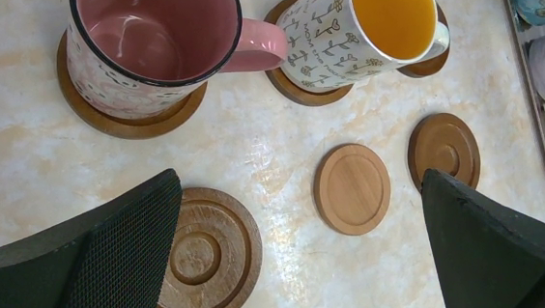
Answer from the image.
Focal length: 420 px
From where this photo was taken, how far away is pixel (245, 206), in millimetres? 365mm
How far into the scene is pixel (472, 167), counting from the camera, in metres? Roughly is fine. 0.49m
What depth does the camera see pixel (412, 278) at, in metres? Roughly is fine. 0.44m
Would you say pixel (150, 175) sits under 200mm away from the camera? No
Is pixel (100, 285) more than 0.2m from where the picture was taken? No
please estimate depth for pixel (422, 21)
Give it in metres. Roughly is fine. 0.31m
